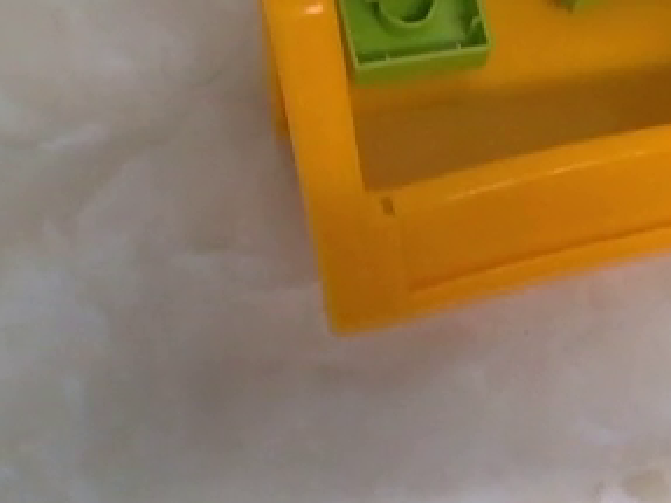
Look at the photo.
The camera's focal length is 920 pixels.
The camera sees point x=562, y=380 at a depth of 0.20m.
Along the camera's viewing axis, point x=169, y=441 is 0.20m out.
Judging by eye, point x=379, y=314 is 0.17m from the camera.
Along the camera's viewing axis, point x=602, y=242 is 0.17m out.
